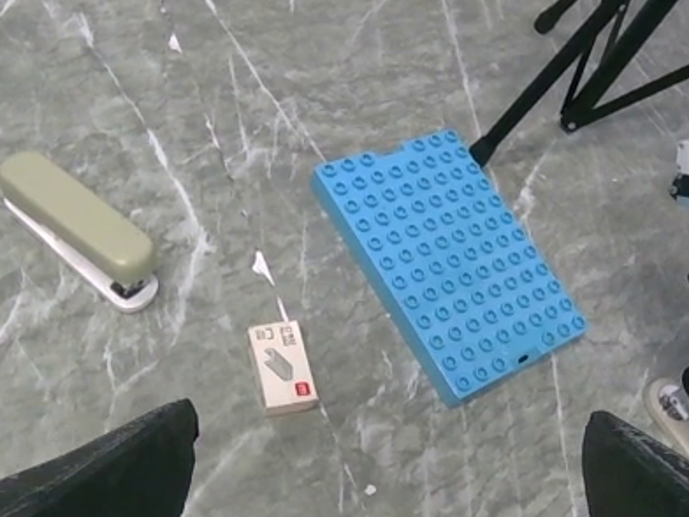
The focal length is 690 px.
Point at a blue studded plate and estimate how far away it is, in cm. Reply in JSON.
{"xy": [452, 266], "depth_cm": 48.0}
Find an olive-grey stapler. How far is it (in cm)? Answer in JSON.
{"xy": [74, 231], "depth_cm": 37.0}
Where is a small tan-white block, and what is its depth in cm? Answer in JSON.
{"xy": [280, 368], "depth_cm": 40.8}
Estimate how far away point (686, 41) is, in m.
0.761
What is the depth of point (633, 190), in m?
0.615
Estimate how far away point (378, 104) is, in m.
0.551
